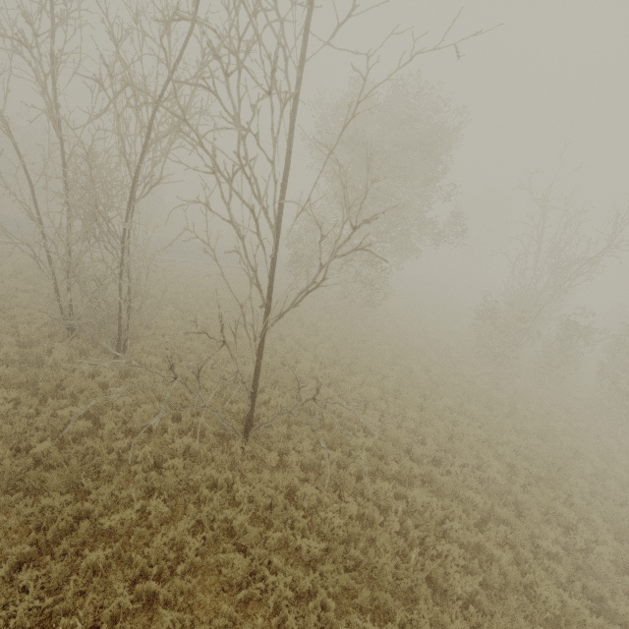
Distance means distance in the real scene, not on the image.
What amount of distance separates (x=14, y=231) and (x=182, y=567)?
78.5 ft

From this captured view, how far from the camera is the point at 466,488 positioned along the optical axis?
916cm

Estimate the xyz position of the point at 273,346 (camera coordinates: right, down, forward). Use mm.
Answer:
(-1855, 1453, 14305)

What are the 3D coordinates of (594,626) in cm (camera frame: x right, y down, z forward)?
(579, 646, 652)

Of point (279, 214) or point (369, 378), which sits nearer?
point (279, 214)

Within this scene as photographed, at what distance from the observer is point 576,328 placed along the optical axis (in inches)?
696

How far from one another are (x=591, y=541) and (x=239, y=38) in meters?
14.7

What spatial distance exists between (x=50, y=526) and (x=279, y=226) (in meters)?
7.32

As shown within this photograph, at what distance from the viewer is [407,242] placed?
64.3 feet

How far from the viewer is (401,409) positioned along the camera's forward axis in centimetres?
1203

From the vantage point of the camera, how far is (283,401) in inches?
428

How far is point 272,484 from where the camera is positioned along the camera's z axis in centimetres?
766

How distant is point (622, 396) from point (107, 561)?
68.3 ft

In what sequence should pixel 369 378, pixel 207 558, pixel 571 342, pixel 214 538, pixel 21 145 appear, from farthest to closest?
pixel 21 145 → pixel 571 342 → pixel 369 378 → pixel 214 538 → pixel 207 558

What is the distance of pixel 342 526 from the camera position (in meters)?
7.01

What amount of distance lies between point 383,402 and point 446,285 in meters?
32.3

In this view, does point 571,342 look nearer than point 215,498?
No

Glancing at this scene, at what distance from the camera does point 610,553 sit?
8.42 metres

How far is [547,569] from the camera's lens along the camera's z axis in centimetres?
766

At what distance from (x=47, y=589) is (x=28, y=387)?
19.0 feet

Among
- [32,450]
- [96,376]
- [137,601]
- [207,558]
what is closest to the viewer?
[137,601]

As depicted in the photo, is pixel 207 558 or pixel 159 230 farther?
pixel 159 230
